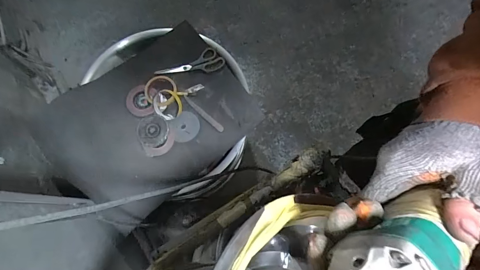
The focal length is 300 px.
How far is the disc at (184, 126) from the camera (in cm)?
80.5
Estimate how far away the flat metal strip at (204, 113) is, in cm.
81.4
